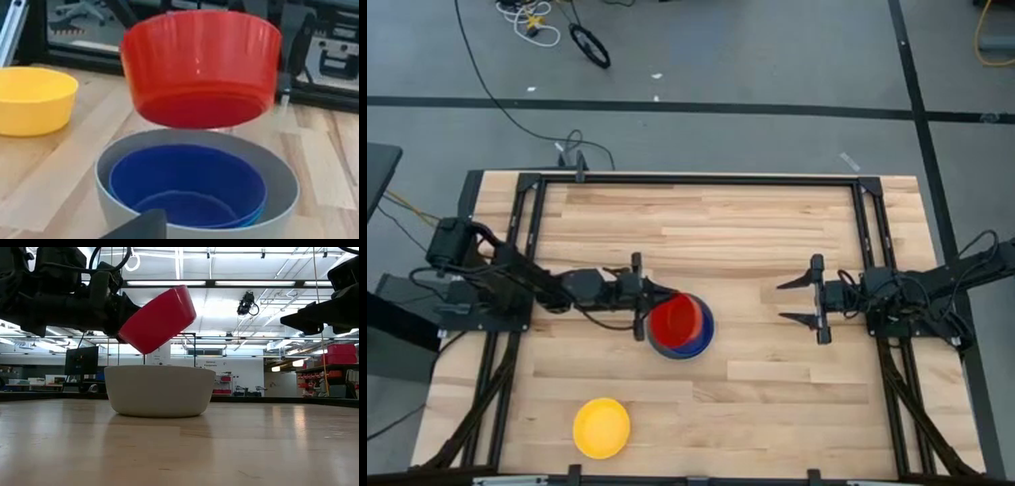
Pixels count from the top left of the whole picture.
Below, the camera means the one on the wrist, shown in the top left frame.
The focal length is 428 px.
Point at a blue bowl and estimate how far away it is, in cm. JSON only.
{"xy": [187, 188], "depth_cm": 38.3}
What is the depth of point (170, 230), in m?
0.272
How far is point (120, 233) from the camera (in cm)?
8.8
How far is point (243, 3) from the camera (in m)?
0.334
